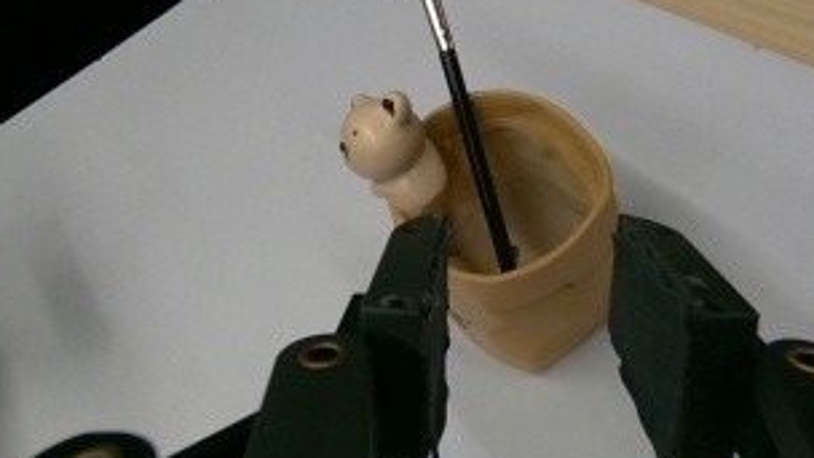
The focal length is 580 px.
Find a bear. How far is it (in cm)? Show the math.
Pixel: (389, 151)
Opposite edges: (358, 172), (425, 132)
Apparent size = √((425 - 358)² + (172 - 132)²) = 78 px
Real size ≈ 2.3 cm
Depth = focal length · real size / apparent size = 580 · 2.3 / 78 = 17.1 cm
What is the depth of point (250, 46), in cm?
40.3
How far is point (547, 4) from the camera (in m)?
0.345
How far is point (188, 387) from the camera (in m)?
0.262
